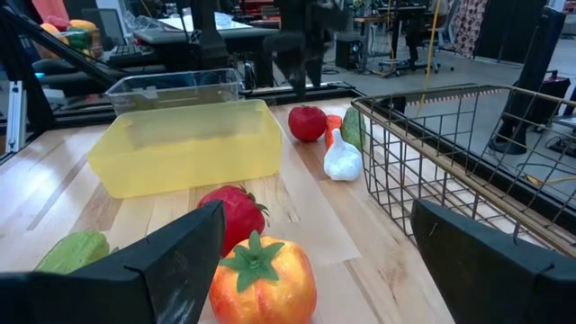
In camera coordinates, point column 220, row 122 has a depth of 57 cm.
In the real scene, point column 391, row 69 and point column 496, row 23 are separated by 199 cm, point to point.
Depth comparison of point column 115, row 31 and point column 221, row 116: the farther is point column 115, row 31.
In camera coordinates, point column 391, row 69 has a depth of 428 cm.
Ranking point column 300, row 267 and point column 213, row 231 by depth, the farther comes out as point column 300, row 267.
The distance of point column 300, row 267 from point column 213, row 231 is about 13 cm.
